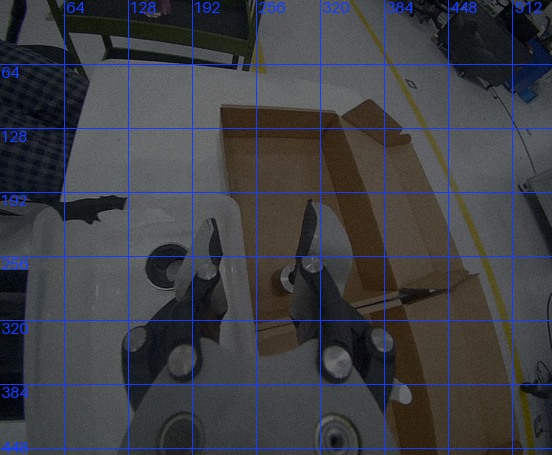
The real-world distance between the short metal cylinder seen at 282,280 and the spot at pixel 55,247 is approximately 28.9 cm.
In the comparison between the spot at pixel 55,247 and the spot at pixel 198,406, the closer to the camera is the spot at pixel 198,406.
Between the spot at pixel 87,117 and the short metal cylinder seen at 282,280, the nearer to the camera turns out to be the short metal cylinder seen at 282,280.
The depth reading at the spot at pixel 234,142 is 36.9 cm.
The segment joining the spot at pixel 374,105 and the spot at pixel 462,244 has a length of 140.9 cm.
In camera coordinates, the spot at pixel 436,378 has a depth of 25.8 cm.
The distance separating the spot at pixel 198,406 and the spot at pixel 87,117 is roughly 45.8 cm.
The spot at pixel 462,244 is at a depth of 125.1 cm.
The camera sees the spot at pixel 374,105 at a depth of 36.6 cm.
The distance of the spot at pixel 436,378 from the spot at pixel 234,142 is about 47.4 cm.
